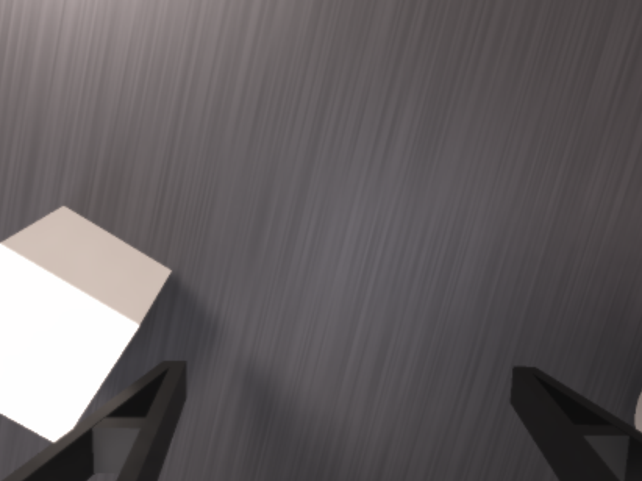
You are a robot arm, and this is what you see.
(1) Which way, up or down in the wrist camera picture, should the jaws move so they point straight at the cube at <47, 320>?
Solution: Up.
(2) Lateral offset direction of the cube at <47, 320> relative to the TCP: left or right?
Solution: Left.
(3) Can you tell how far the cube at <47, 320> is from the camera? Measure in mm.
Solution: 93 mm.
